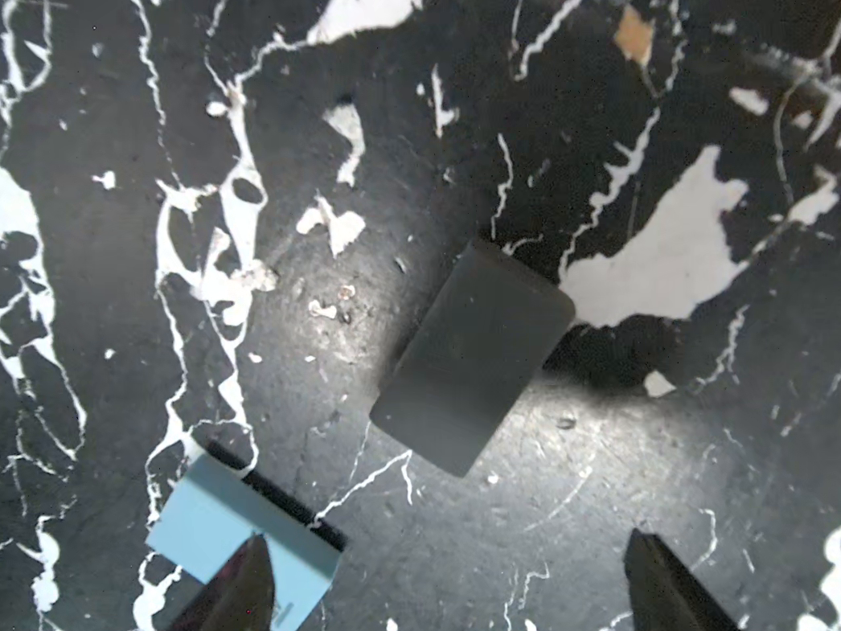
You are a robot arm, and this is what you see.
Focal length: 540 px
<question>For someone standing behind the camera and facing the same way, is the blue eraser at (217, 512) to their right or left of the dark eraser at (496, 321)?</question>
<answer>left</answer>
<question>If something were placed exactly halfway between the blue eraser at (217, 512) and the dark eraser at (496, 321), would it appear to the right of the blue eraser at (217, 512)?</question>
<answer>yes</answer>
